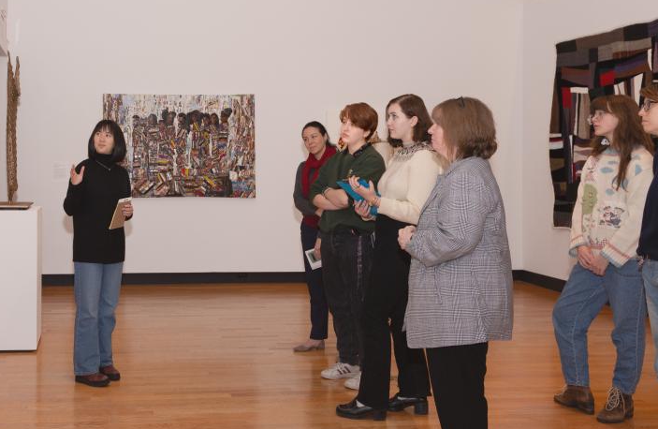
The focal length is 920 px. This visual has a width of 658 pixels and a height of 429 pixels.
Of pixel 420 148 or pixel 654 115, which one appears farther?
pixel 420 148

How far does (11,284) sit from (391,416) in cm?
313

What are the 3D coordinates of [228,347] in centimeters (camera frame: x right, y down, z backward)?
(-77, 102, -703)

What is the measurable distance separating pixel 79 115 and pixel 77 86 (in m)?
0.33

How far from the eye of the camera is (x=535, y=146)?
10.9 meters

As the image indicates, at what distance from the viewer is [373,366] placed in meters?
4.94

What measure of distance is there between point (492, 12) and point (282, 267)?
4013 millimetres

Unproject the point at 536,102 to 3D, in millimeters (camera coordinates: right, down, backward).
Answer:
(2449, -1318, -10872)

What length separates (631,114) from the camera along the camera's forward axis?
505 cm

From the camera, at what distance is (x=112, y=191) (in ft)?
18.8

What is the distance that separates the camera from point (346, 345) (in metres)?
5.99

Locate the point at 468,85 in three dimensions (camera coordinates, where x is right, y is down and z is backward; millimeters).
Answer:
(1698, -1568, -11217)

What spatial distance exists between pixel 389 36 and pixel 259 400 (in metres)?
6.50

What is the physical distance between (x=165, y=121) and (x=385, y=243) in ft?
20.7

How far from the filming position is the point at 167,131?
10538 millimetres

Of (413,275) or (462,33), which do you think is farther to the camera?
(462,33)

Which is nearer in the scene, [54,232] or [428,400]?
[428,400]

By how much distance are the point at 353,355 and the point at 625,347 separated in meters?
1.73

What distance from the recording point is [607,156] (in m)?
5.16

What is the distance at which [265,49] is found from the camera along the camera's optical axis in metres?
10.7

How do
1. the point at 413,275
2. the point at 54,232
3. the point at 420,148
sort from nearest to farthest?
the point at 413,275 < the point at 420,148 < the point at 54,232

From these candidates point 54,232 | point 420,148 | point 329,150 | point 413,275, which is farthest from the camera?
point 54,232

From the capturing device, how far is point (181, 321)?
26.8 feet
